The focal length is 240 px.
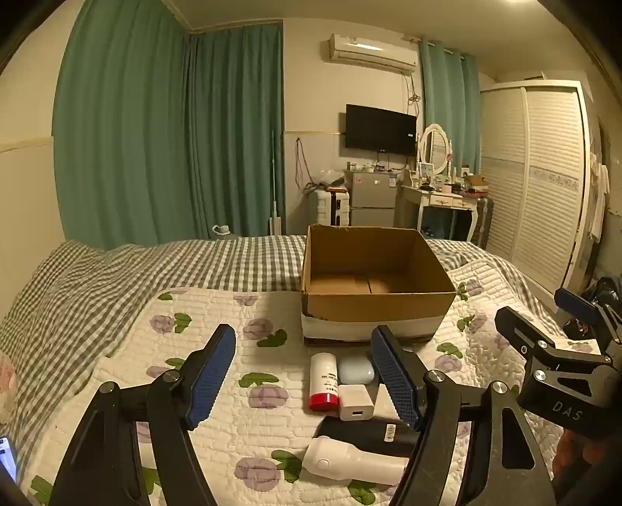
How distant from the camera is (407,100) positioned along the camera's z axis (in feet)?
5.913

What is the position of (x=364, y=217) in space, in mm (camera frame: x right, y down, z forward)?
(526, -406, 1913)

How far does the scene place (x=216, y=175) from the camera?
207.2cm

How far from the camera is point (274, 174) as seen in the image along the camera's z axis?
2.141 metres

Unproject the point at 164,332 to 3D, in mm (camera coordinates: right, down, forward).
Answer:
(-215, 103, 325)

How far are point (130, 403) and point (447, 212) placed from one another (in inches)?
108.85

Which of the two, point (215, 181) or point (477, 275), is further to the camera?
point (215, 181)

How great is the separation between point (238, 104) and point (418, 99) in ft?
5.902

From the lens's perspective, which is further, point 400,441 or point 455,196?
point 455,196

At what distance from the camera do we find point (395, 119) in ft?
6.035

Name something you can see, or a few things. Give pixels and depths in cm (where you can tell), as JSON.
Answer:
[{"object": "red cap", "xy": [323, 402], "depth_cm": 25.1}, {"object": "phone screen", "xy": [6, 459]}, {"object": "flat black box", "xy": [369, 432], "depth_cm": 20.9}, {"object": "checked sheet", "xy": [155, 265], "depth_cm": 49.0}, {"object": "pale blue earbud case", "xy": [356, 369], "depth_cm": 30.0}, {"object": "white charger cube", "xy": [356, 402], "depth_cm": 24.6}]

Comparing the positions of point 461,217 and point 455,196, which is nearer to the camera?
point 455,196

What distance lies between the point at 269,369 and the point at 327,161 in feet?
6.848

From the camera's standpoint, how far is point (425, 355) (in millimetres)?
318

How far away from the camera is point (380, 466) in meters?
0.157

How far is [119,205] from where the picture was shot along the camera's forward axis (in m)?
1.012

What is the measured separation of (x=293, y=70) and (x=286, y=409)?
246.7 centimetres

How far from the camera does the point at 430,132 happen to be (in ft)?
6.074
